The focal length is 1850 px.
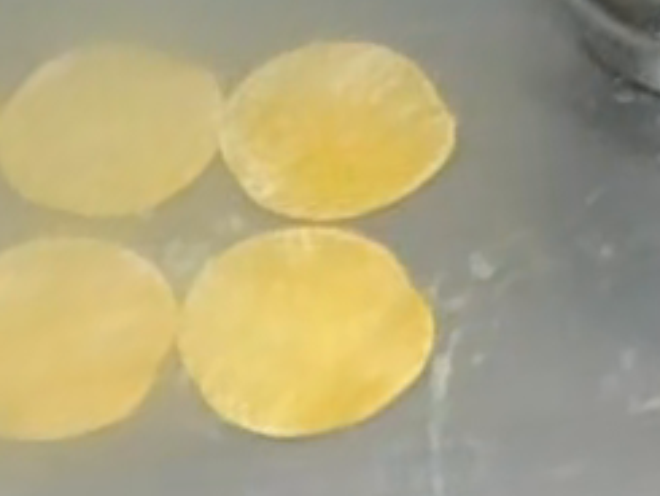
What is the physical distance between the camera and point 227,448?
1.928ft

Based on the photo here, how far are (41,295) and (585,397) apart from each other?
0.618 ft

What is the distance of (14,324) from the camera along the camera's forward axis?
0.627 meters

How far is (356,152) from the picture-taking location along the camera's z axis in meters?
0.668

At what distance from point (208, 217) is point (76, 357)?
2.86 inches

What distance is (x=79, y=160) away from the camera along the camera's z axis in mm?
667

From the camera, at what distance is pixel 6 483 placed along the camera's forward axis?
584 millimetres

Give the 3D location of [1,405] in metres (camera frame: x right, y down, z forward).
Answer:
(-0.108, 0.052, 0.606)

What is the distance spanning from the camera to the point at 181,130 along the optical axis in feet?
2.209

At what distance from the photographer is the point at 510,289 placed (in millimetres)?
625

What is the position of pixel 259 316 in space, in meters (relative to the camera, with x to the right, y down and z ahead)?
(-0.024, 0.023, 0.619)

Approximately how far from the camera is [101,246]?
2.112 feet

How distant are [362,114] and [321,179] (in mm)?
32

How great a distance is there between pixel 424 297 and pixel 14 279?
0.466 feet

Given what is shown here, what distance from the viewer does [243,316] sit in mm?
620

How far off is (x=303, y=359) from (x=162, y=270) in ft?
0.208

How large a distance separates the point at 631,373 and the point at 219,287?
0.142m

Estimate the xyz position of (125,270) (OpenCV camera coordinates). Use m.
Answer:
(-0.071, 0.008, 0.637)
